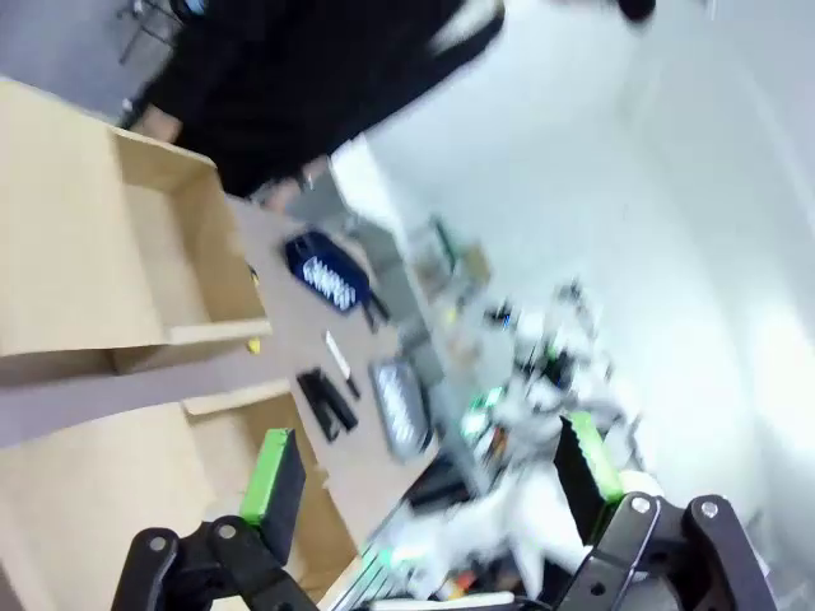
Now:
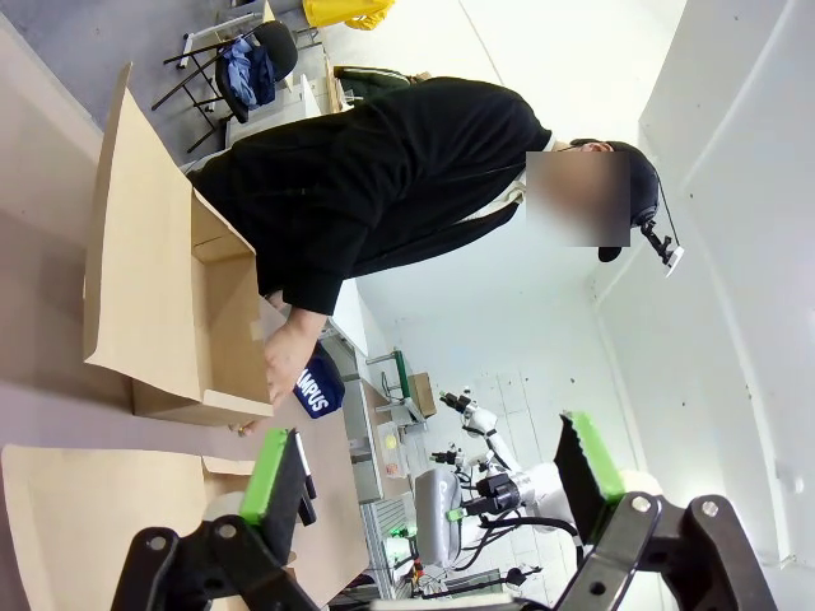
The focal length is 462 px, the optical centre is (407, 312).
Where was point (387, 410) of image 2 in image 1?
[440, 285]
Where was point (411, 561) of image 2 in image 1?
[492, 432]
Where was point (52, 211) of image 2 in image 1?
out of view
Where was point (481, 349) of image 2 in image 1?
[522, 201]
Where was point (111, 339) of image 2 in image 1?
[22, 320]
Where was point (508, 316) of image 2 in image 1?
[542, 163]
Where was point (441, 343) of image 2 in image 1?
[480, 203]
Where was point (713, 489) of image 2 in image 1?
[781, 316]
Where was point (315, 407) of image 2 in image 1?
[342, 303]
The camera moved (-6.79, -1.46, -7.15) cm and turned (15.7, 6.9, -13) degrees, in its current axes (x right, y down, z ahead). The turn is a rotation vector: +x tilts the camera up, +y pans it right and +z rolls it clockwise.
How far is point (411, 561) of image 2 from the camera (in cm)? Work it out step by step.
Same point in image 1: (492, 432)
Lens distortion: too large to triangulate
Depth by eye ≈ 212.3 cm
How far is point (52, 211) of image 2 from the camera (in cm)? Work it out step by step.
Same point in image 1: out of view, so can't triangulate
Depth by eye ≈ 32.8 cm
